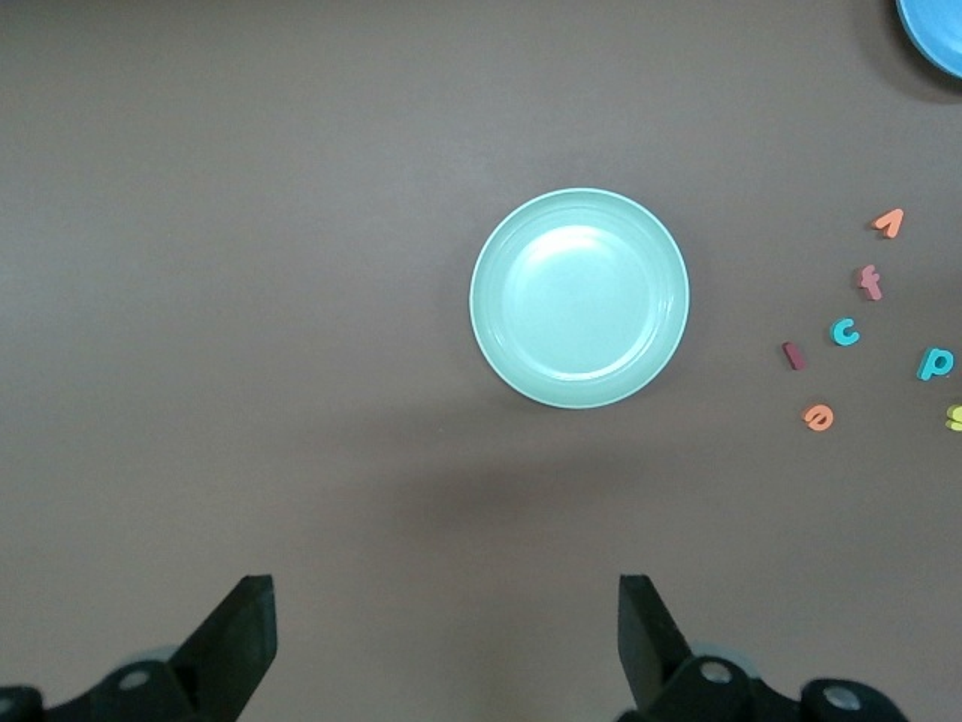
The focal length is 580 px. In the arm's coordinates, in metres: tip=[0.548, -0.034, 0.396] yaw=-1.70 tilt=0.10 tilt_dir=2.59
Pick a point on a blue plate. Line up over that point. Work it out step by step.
Blue plate: at (579, 285)
Going straight down, the gripper lands at: (492, 361)
Gap right in the picture ≈ 0.081 m
Gap up in the picture ≈ 0.067 m
Picture right, in the arm's axes = (cos(yaw), sin(yaw)) = (cos(-1.70), sin(-1.70)) = (-0.129, -0.992)
Picture up, in the arm's axes = (-sin(yaw), cos(yaw)) = (0.992, -0.129)
Move = gap right * picture right + gap up * picture up = 0.081 * (-0.129, -0.992) + 0.067 * (0.992, -0.129) = (0.056, -0.089) m
Target = tip + move = (0.548, -0.034) + (0.056, -0.089) = (0.604, -0.123) m
Distance to move = sqrt(0.056^2 + (-0.089)^2) = 0.105 m
Lined up before the move (within 0.02 m)? 0.105 >= 0.02, so no
